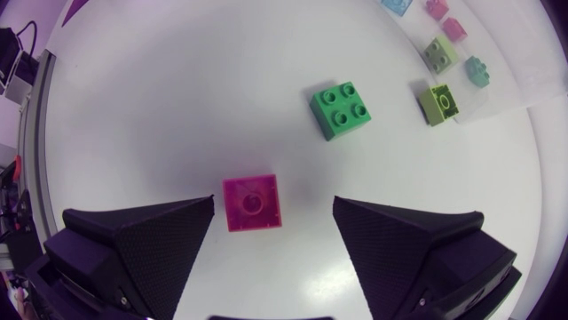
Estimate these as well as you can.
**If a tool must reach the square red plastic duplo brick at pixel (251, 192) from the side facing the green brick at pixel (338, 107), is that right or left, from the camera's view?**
Right.

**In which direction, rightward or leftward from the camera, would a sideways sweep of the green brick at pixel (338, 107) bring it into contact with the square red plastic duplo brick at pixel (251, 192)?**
Leftward.

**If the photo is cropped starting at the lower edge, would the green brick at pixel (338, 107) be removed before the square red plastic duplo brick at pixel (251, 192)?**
No.

